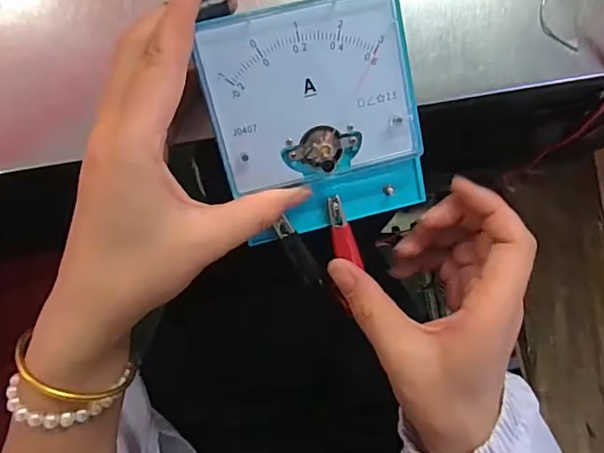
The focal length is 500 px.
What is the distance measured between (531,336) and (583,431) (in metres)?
0.11

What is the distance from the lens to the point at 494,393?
0.25 metres

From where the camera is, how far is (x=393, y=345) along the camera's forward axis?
25.2 cm

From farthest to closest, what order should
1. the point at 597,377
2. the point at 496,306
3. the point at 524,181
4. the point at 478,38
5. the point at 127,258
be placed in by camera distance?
1. the point at 524,181
2. the point at 597,377
3. the point at 478,38
4. the point at 496,306
5. the point at 127,258

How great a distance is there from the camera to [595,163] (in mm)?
397

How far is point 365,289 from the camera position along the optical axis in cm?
25.2

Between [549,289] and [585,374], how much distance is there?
86 mm

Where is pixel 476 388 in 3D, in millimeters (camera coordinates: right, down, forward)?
(87, 78, 249)

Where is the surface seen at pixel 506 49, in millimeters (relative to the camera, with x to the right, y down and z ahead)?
(119, -104, 275)

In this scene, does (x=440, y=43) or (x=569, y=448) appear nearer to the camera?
(x=440, y=43)

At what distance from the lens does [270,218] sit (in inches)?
9.39

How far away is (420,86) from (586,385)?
1.253 ft

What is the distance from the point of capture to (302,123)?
0.24 m

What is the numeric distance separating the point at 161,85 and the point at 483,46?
0.604 ft

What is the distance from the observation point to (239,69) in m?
0.23

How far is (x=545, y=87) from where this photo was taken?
0.28 m

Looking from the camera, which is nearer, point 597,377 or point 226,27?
point 226,27

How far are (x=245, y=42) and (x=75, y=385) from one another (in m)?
0.17

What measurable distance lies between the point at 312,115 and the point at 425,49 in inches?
3.47

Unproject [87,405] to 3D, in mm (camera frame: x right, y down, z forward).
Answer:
(-102, 84, 251)

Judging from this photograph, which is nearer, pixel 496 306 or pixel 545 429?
pixel 496 306

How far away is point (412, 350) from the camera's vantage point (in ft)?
0.83

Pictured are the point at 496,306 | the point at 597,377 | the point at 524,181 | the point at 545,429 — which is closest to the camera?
the point at 496,306
